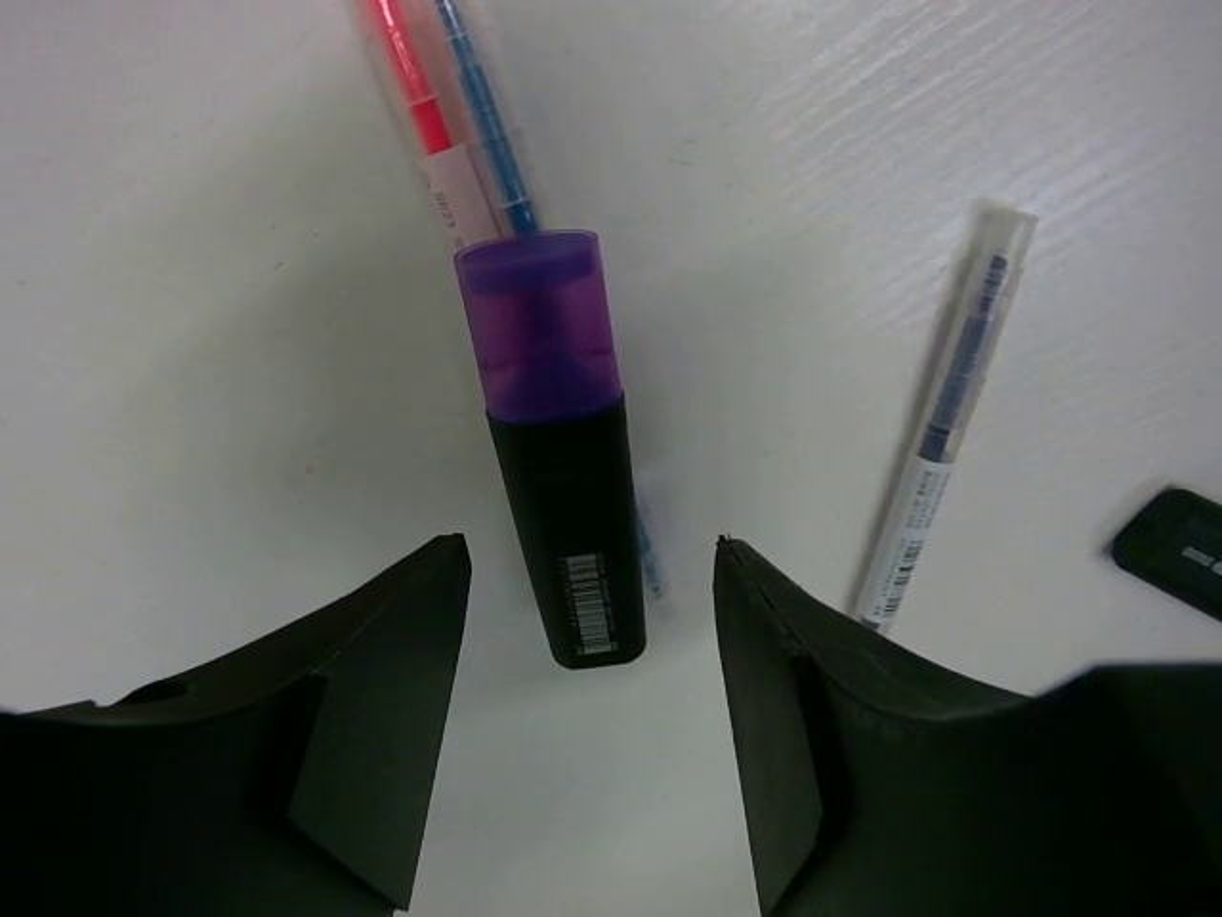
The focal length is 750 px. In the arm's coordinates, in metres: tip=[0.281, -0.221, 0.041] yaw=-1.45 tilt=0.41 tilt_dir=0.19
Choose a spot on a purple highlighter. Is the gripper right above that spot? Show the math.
Purple highlighter: at (554, 476)
Where the gripper would land: (587, 525)
Offset right in the picture ≈ -0.006 m
Offset up in the picture ≈ 0.013 m
Picture right, in the arm's axes = (cos(yaw), sin(yaw)) = (cos(-1.45), sin(-1.45)) = (0.121, -0.993)
Picture up, in the arm's axes = (-sin(yaw), cos(yaw)) = (0.993, 0.121)
Move = offset right · picture right + offset up · picture up = -0.006 · (0.121, -0.993) + 0.013 · (0.993, 0.121) = (0.012, 0.008) m
New position = tip + move = (0.281, -0.221) + (0.012, 0.008) = (0.293, -0.213) m
Distance to move = √(0.012² + 0.008²) = 0.014 m
Lined up (within 0.02 m)? 0.014 < 0.02, so yes
